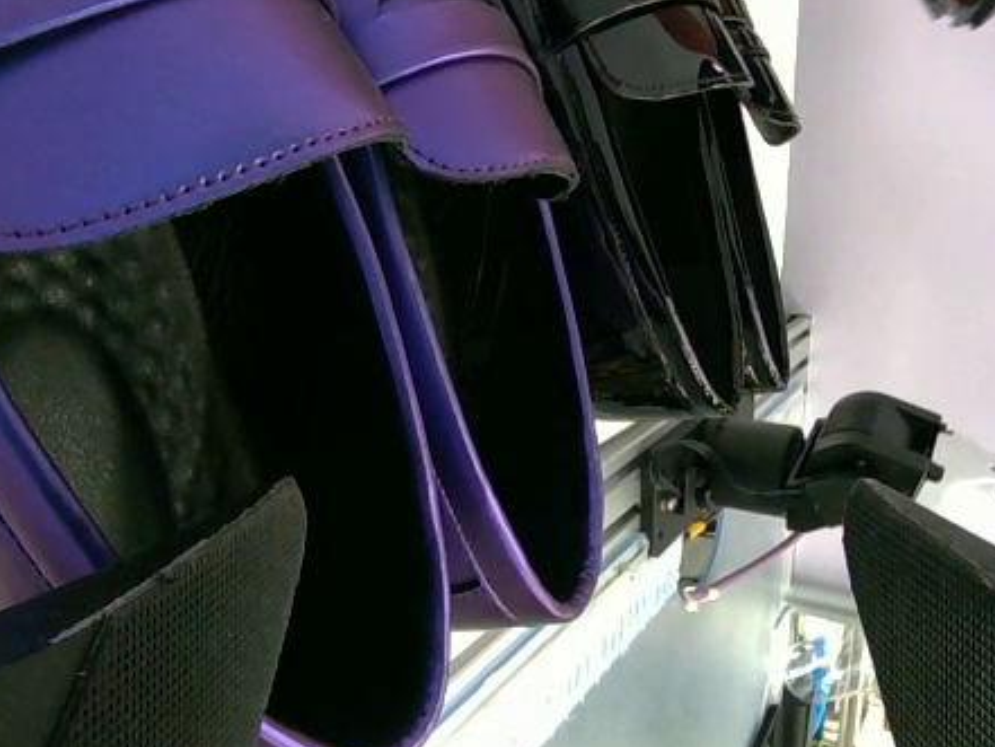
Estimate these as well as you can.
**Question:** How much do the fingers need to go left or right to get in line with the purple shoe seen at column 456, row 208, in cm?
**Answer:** Left by 3.5 cm

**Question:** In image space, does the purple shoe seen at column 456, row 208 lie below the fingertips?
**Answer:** No

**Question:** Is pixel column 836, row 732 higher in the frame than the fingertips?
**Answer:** No

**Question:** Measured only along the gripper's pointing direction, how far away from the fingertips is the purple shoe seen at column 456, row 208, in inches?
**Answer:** 4.9 in

